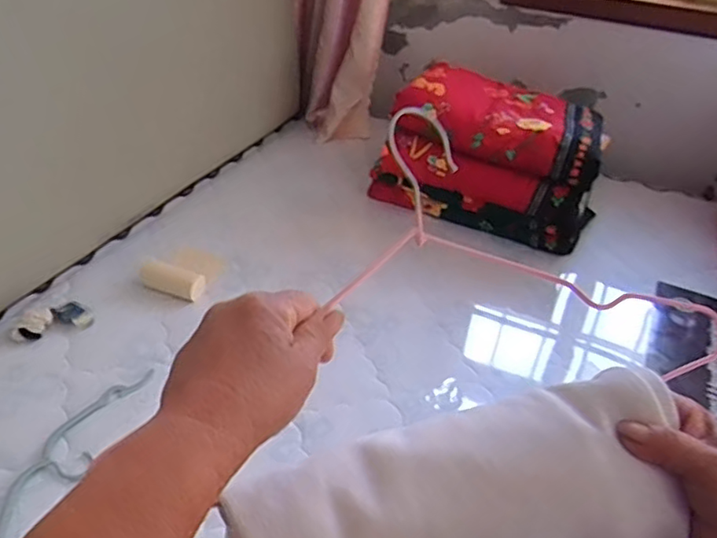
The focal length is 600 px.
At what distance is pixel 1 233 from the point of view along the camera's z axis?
3.551ft

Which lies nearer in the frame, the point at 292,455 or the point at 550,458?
the point at 550,458

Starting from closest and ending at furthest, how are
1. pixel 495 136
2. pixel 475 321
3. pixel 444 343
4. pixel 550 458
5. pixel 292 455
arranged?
pixel 550 458
pixel 292 455
pixel 444 343
pixel 495 136
pixel 475 321

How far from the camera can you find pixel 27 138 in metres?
1.108

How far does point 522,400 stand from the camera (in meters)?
0.358

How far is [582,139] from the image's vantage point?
1344mm

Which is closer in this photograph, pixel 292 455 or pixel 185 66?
pixel 292 455

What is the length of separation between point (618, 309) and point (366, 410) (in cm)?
114.0

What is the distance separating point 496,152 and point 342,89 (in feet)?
1.903

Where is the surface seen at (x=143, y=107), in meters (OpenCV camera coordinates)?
(-0.488, -0.367, 1.342)

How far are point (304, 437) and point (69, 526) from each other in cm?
78.8

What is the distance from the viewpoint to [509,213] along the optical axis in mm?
1433

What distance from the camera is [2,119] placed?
41.38 inches

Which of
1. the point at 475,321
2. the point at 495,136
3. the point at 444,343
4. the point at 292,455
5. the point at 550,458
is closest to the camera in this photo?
the point at 550,458

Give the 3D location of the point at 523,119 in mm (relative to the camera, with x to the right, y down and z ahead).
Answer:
(391, -354, 1419)

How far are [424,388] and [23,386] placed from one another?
684mm

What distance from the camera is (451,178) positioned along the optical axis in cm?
144.0

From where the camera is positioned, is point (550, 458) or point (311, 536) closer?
point (311, 536)

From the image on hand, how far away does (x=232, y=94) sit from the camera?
155.9 cm

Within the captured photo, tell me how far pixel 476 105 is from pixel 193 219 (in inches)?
28.46

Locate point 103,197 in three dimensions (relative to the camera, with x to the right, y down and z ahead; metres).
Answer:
(-0.555, -0.155, 1.287)

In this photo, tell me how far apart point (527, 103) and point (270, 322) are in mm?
1365

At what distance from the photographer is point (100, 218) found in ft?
4.219
